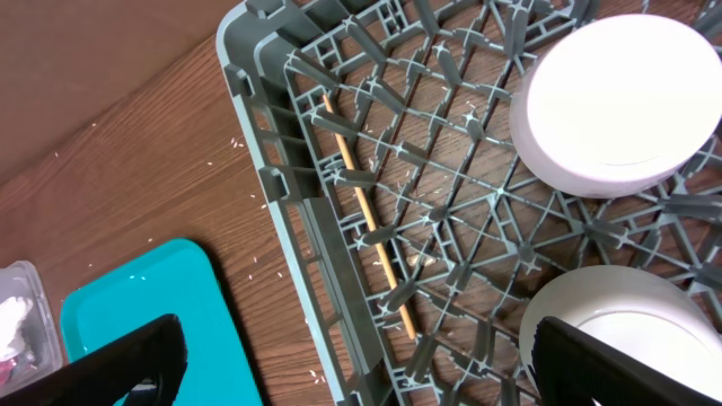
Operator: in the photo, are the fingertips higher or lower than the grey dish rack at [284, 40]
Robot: lower
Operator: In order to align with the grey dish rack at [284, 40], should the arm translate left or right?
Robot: left
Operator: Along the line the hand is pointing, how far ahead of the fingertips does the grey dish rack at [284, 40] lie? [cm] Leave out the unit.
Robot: 30.7
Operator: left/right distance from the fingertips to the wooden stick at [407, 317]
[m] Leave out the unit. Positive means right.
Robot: +0.043
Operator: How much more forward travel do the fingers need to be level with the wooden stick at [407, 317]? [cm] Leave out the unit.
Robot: 18.1
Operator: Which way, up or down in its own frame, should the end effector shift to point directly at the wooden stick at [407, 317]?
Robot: down
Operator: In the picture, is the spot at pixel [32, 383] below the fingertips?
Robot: yes
